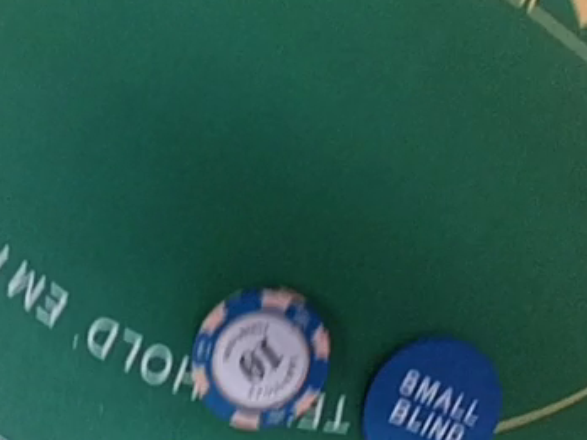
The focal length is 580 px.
Query: Say the blue disc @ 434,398 is blown rightward. Does it drift toward the edge or the middle of the image?
Result: the edge
Query: If the gripper were directly over the blue disc but should be over the chip @ 262,348, which way should it shift to correct the error, left or right?
Result: left
